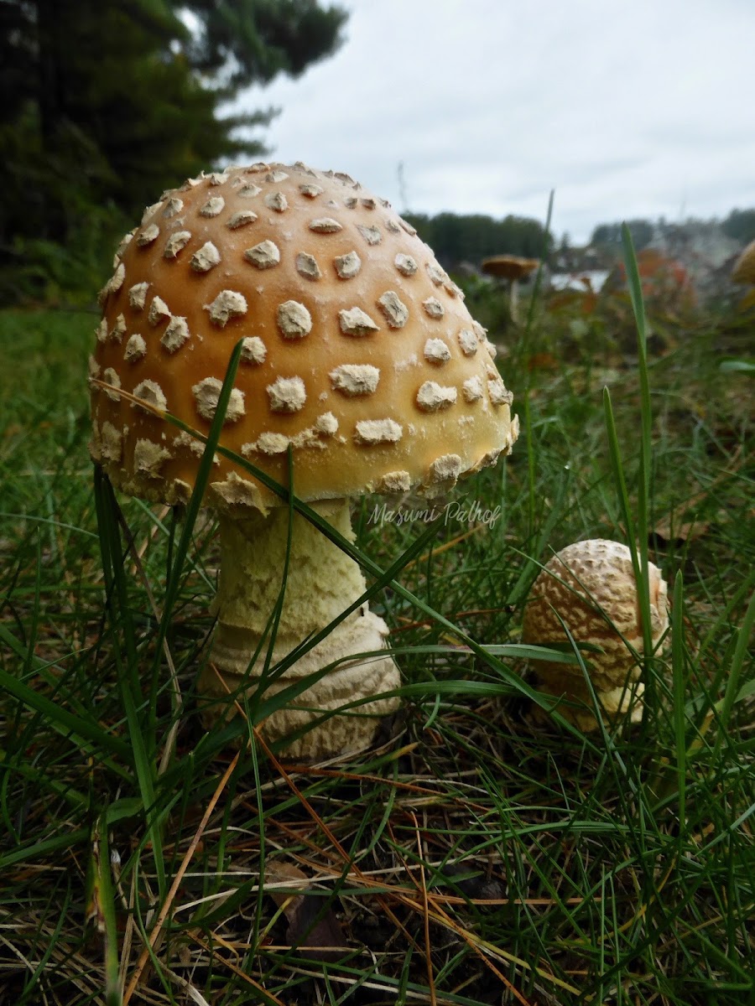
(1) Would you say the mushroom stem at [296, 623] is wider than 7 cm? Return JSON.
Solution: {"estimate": false}
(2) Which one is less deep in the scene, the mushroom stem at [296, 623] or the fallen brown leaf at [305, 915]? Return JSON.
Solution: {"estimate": "fallen brown leaf"}
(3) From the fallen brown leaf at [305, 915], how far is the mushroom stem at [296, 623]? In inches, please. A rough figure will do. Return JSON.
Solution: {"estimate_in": 2}
